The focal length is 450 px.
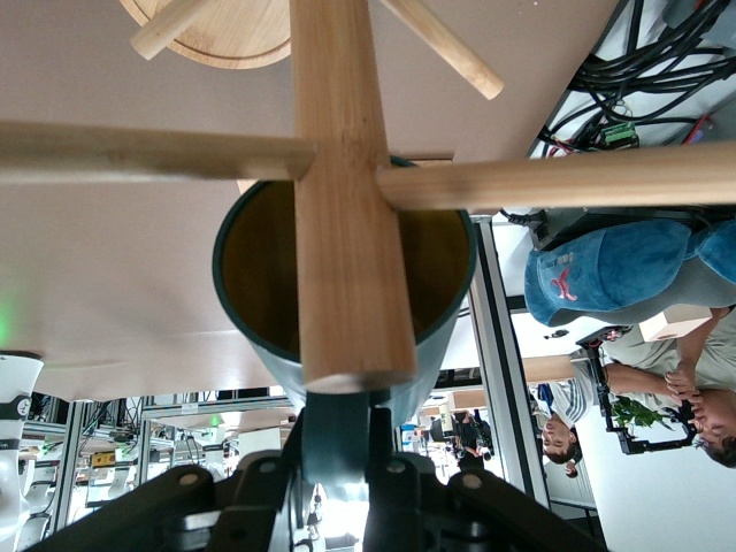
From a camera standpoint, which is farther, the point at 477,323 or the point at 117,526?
the point at 477,323

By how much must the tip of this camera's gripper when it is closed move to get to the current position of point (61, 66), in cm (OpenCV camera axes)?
(-23.0, -22.9, 17.9)

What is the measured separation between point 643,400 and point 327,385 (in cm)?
213.4

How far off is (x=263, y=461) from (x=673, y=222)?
1.867 feet

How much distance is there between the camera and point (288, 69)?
36.9 cm

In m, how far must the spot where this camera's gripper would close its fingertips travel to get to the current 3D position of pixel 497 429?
0.42

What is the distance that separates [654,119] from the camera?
0.49m

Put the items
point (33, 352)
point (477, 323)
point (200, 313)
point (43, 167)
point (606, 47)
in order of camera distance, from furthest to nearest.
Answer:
point (33, 352), point (200, 313), point (477, 323), point (606, 47), point (43, 167)

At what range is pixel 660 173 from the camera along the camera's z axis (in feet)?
0.25

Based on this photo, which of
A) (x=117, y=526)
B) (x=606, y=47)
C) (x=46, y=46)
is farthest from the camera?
(x=606, y=47)

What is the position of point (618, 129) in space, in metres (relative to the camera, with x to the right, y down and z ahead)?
(0.270, -0.166, 0.483)

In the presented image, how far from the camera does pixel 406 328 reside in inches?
3.80

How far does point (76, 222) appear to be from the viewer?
544 mm

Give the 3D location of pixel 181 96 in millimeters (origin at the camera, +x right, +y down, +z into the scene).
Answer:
(-164, -160, 382)

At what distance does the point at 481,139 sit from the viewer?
47.9 cm

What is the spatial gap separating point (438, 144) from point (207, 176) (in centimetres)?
41.8

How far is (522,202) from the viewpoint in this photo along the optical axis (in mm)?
89

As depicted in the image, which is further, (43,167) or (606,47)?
(606,47)

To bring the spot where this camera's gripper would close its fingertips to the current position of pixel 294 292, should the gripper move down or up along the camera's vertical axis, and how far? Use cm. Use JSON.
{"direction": "up", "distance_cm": 5.8}

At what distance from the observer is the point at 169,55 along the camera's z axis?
34.5cm

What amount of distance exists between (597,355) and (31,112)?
1.63m

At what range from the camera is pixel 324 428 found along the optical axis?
0.11 meters

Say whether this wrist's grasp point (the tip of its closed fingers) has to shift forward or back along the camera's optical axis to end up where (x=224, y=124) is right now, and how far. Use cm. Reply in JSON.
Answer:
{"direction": "forward", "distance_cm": 25.5}

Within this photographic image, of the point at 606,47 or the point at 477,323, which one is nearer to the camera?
the point at 606,47

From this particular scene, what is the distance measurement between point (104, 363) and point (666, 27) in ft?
4.35

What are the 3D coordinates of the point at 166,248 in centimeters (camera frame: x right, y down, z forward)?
(-29.1, -4.5, 62.9)
